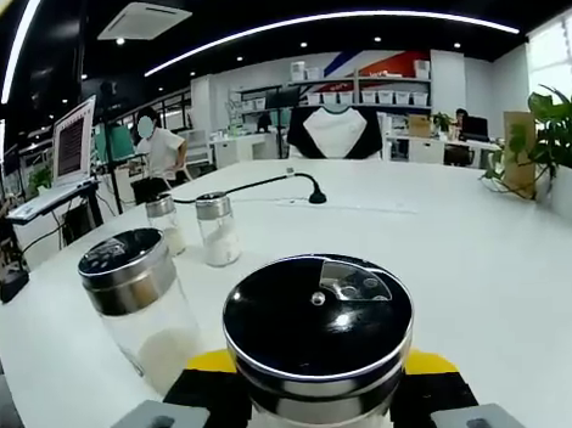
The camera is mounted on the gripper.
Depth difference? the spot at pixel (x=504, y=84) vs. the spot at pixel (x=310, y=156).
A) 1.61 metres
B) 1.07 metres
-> A
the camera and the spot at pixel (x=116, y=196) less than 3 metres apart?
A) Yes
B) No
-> A
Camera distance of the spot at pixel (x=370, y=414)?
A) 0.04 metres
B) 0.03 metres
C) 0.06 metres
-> C
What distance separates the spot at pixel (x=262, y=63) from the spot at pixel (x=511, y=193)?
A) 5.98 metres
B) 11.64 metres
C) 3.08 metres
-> A
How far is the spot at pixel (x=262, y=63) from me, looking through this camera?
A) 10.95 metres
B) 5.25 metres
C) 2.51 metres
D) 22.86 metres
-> B
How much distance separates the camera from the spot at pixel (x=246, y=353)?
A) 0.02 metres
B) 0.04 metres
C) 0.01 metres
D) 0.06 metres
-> D
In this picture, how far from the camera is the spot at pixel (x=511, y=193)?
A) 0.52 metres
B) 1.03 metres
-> A
